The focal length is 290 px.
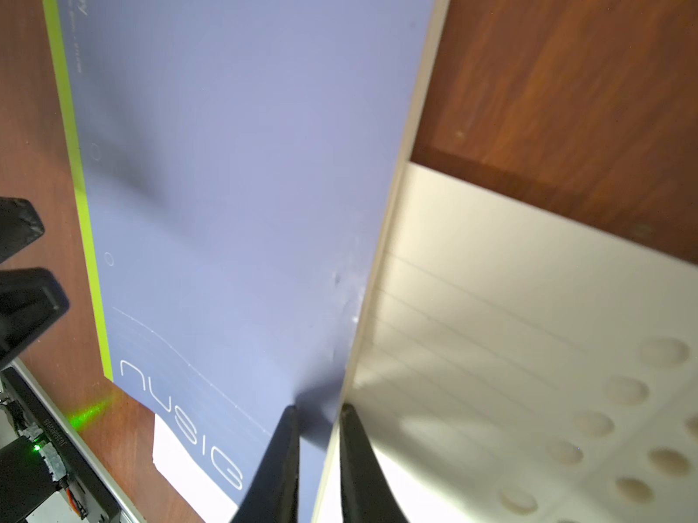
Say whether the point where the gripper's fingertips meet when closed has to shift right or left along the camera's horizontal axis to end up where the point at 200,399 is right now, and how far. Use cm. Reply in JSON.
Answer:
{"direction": "left", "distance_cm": 6.5}

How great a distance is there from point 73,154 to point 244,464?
155 mm

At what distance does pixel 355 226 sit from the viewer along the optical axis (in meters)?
0.077

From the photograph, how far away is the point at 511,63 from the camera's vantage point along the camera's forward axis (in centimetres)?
5.9

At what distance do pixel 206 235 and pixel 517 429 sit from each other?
0.349 feet

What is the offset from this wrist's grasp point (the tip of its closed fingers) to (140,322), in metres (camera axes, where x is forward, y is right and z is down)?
(0.044, -0.098, -0.021)

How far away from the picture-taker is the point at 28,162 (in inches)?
5.70

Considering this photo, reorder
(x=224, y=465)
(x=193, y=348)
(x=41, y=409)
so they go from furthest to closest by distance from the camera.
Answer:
(x=41, y=409)
(x=224, y=465)
(x=193, y=348)

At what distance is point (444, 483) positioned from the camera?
0.092m

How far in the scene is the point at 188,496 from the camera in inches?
7.02

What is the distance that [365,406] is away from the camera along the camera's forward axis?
95 mm

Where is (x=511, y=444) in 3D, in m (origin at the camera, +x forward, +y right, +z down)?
(0.079, 0.041, 0.044)

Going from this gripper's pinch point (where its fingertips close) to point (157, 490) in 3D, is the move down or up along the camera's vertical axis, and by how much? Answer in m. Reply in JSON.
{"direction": "down", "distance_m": 0.105}

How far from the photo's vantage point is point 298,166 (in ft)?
0.256

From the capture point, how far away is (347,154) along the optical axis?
7.2 cm

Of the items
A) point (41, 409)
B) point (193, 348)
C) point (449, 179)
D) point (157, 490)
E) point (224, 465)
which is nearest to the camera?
point (449, 179)

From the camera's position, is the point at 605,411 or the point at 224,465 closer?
the point at 605,411

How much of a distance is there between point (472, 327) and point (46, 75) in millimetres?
190

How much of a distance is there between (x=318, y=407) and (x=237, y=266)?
5.3cm

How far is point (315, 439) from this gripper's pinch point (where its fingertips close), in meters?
0.015

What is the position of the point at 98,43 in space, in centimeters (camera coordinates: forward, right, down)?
(9.6, -8.9, -7.2)

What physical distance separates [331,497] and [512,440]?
0.075 metres

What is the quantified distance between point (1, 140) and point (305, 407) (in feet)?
0.727

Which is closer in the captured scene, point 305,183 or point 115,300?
point 305,183

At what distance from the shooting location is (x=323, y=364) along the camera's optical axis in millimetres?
94

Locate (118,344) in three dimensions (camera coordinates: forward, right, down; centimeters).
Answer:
(15.9, -13.3, 4.4)
